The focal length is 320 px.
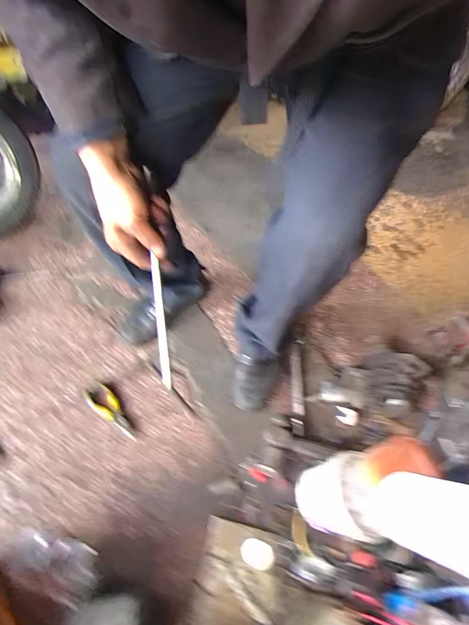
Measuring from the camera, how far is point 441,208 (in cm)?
127.0

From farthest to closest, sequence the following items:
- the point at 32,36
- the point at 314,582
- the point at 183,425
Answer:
1. the point at 183,425
2. the point at 314,582
3. the point at 32,36

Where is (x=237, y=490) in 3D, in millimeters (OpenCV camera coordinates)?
(6, 335, 591)

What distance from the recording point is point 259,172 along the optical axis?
1353 mm

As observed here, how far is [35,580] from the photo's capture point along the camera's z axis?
55.4 centimetres

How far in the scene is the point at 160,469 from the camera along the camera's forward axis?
62.1cm

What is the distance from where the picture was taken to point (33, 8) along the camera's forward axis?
0.303 metres

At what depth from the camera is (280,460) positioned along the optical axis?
1.945 ft

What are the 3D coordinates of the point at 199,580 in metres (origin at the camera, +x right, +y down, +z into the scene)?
(-0.056, 0.435, 0.511)

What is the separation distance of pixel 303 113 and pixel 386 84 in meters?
0.086

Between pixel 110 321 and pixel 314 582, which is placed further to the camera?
pixel 110 321

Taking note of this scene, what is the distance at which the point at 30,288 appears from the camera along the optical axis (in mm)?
904

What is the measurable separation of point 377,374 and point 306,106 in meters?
0.542

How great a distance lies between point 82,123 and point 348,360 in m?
0.711

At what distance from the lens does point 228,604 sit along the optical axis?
1.656 ft

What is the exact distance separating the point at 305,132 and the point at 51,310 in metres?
0.776

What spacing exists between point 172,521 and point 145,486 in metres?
0.080

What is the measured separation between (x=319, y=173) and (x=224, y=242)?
0.758m

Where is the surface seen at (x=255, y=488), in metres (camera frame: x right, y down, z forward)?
(0.040, 0.333, 0.597)

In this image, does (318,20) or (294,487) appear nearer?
(318,20)

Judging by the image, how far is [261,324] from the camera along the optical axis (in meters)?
0.560

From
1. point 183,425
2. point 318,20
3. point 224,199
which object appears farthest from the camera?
point 224,199

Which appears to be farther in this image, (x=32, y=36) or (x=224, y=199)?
(x=224, y=199)
